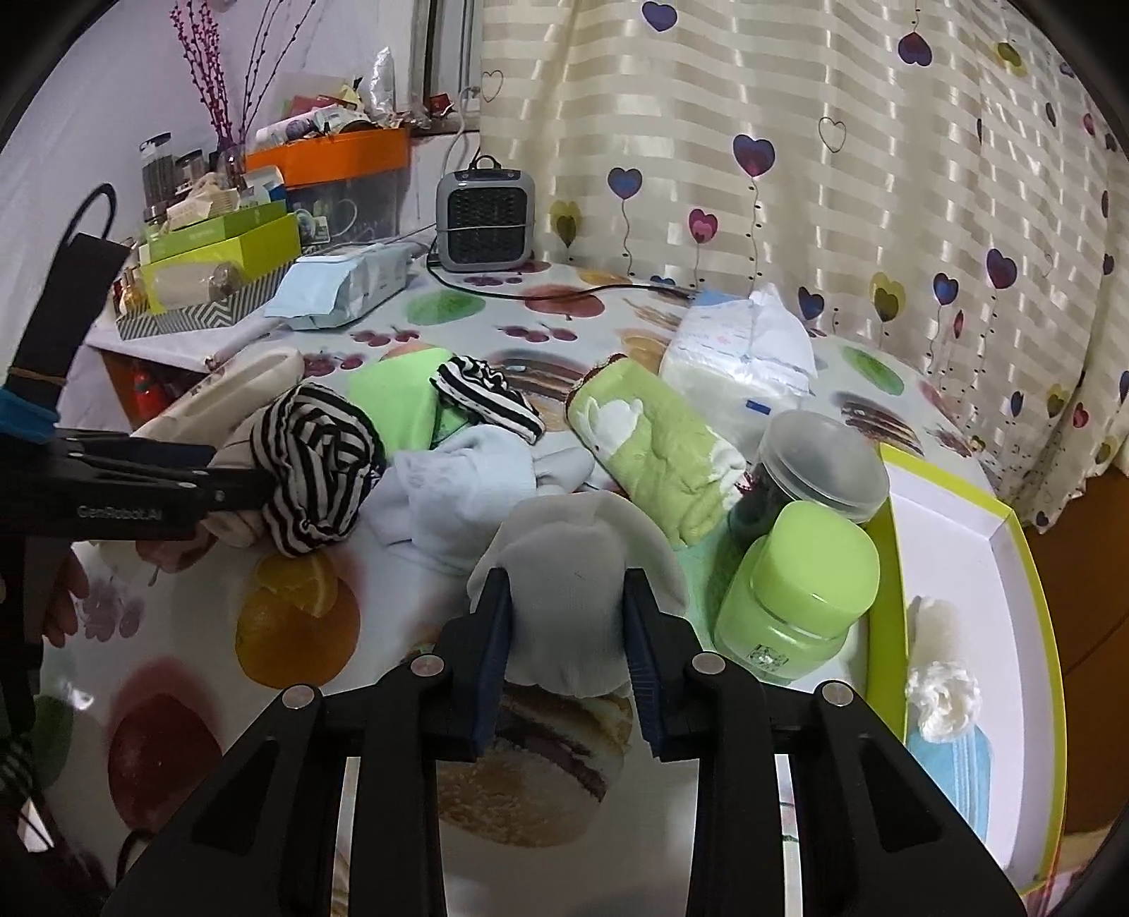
> Judging from the image, how far is the small heater at pixel [484, 208] from the towel at pixel [676, 469]?
a. 30.6 inches
b. 16.4 inches
c. 8.8 inches
b
> Can the hand, opened 3.1 inches, get around the towel at pixel [676, 469]?
a. No
b. Yes
b
> which one closer to camera, the towel at pixel [676, 469] or the small heater at pixel [484, 208]?
a. the small heater
b. the towel
b
